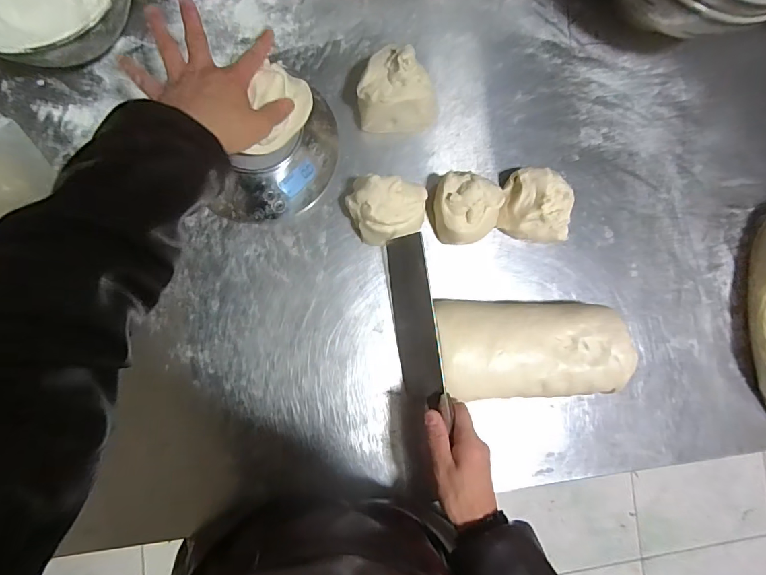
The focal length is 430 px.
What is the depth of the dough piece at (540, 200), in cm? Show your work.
Opposite edges: (502, 205), (573, 205)
Real span ≈ 9.0 cm
Apparent span = 573 - 502 = 71 px
Depth = focal length × real span / apparent span = 430 × 9.0 / 71 = 54.5 cm
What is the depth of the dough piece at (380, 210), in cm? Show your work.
Opposite edges: (344, 203), (425, 203)
Real span ≈ 9.9 cm
Apparent span = 425 - 344 = 81 px
Depth = focal length × real span / apparent span = 430 × 9.9 / 81 = 52.6 cm
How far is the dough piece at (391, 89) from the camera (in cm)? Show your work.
Opposite edges: (396, 44), (396, 133)
Real span ≈ 10.6 cm
Apparent span = 133 - 44 = 89 px
Depth = focal length × real span / apparent span = 430 × 10.6 / 89 = 51.2 cm
